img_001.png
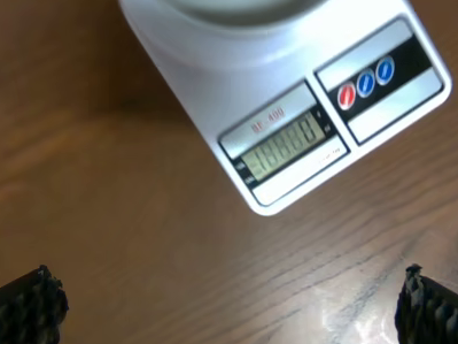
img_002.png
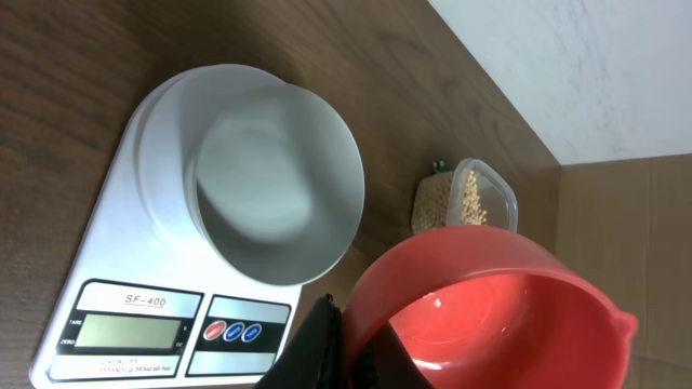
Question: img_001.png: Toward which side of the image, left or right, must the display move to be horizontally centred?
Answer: left

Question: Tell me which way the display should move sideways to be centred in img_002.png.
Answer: right

